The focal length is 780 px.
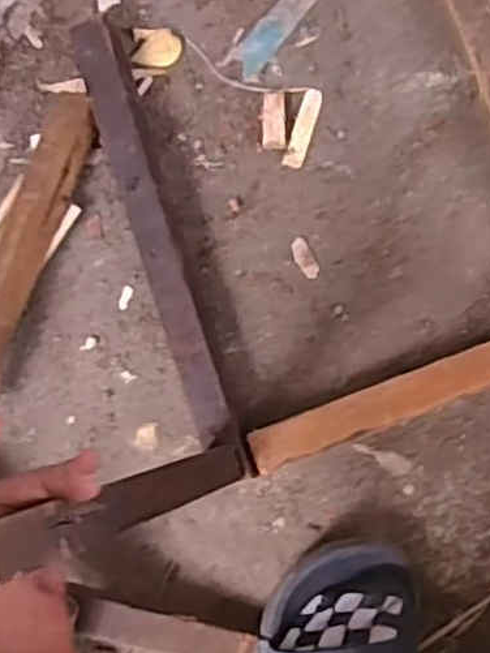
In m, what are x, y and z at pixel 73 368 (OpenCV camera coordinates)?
(-0.127, 0.033, 0.621)

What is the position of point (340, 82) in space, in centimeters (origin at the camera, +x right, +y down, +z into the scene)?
(7.3, -17.9, 59.0)

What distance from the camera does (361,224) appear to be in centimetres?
57.7

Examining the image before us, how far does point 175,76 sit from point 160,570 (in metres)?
0.37

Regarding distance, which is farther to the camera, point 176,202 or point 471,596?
point 176,202

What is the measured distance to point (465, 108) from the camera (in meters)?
0.56

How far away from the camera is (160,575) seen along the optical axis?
579mm

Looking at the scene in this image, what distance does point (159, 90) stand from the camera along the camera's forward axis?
61.7 centimetres

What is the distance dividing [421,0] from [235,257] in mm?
232

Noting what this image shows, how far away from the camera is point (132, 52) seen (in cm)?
61.6

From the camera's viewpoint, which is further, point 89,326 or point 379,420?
point 89,326

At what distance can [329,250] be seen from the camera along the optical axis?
58.1 centimetres

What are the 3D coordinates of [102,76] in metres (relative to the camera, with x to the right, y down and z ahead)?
(-0.098, -0.177, 0.595)

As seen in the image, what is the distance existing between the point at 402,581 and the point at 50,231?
35.7 centimetres

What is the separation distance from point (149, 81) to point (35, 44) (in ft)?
0.31

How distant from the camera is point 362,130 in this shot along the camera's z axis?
1.914ft

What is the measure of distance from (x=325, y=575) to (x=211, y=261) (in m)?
0.24

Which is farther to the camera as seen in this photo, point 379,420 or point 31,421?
point 31,421

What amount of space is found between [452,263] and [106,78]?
28.1 cm

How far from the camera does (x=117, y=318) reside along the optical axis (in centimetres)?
61.2

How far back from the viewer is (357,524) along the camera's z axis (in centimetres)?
56.2
